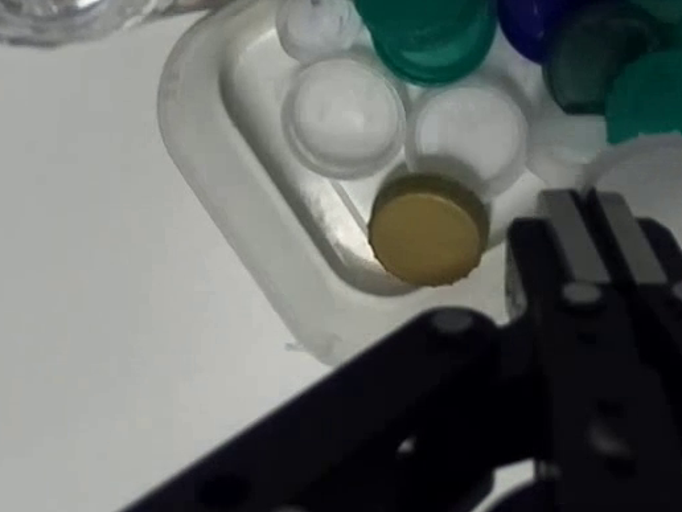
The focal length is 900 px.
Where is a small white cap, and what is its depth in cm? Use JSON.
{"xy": [341, 111], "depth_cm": 29.9}
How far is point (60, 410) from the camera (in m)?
0.33
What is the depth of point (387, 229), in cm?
29.4
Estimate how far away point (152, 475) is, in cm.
33.3
